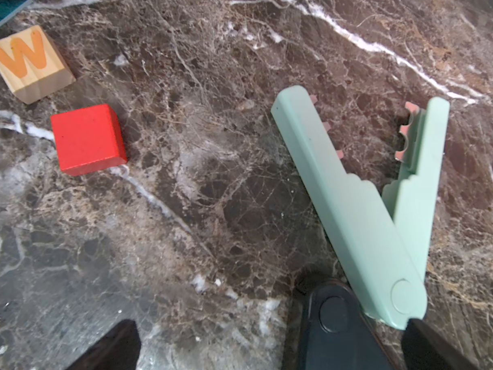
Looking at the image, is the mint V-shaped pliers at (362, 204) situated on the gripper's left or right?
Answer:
right
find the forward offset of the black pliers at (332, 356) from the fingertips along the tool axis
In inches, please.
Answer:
0.8
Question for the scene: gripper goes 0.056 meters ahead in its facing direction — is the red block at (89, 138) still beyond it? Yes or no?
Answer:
Yes.
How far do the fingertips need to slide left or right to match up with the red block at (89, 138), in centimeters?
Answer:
left: 9.7
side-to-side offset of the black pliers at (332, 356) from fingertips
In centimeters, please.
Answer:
right: 3.2
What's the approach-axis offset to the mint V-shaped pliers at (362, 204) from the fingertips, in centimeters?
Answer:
7.0
